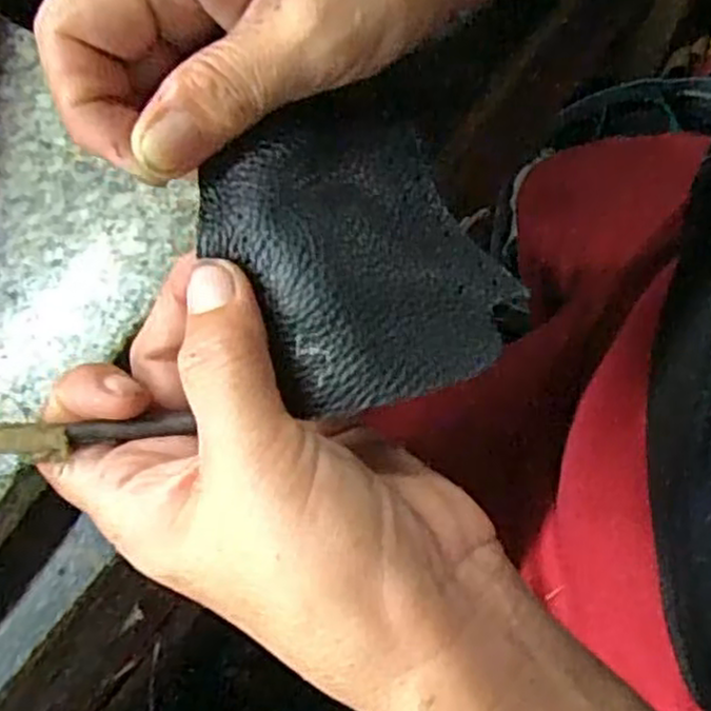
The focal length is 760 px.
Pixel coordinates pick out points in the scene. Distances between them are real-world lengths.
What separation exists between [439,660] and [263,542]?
47 millimetres

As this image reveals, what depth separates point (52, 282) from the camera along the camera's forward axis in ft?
0.787

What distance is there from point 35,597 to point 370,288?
5.33 inches

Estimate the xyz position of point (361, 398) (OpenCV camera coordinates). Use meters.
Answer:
(0.002, 0.010, 0.186)

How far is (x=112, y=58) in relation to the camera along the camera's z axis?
0.635 ft

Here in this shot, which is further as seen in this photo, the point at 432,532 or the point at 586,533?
the point at 586,533

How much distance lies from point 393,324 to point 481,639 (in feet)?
0.255

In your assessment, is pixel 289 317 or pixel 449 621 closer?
pixel 449 621

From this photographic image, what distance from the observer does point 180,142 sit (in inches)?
7.70

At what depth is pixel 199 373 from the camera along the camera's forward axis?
0.177 meters

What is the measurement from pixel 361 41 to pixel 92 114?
0.223 feet

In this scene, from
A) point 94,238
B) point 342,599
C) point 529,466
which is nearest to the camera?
point 342,599

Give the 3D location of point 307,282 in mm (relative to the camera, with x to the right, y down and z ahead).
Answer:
(-11, -18, 192)

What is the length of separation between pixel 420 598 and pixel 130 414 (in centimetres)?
8.8

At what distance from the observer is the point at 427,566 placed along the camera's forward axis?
6.80 inches

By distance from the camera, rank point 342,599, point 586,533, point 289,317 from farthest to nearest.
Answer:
point 586,533, point 289,317, point 342,599

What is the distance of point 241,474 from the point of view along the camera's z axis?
6.60 inches

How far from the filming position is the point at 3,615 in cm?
23.4

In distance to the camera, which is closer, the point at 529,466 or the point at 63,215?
the point at 63,215

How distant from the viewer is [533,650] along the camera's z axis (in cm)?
18.3

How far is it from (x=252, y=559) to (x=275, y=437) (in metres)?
0.026

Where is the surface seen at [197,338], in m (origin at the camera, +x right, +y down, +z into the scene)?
(-0.036, -0.004, 0.183)

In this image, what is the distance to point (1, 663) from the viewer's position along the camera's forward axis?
229 millimetres
